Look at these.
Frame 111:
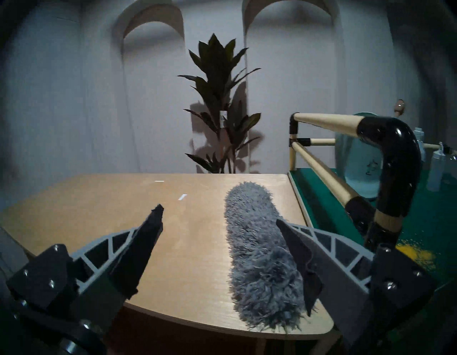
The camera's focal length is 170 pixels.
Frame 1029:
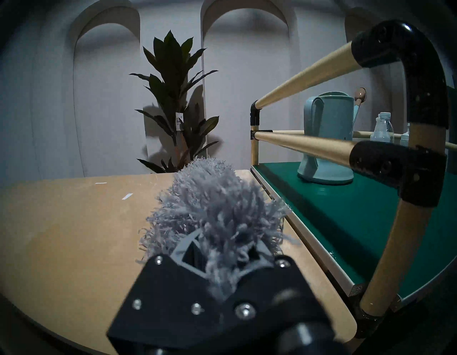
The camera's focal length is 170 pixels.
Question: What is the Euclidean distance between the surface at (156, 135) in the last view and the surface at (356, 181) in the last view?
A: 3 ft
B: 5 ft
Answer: B

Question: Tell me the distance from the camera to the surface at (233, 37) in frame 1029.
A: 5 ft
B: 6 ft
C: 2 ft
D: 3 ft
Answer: A

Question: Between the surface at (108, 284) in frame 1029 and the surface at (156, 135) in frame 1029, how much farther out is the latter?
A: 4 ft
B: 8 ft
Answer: A

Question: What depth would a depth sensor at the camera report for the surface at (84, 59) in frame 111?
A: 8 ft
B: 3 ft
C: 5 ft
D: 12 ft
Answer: C

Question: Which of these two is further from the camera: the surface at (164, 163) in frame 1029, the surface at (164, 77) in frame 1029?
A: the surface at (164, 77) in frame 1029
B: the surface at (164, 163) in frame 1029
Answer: B

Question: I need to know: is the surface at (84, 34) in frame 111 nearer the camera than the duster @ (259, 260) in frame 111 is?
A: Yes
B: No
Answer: B

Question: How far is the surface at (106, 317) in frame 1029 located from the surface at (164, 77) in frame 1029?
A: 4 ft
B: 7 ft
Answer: A

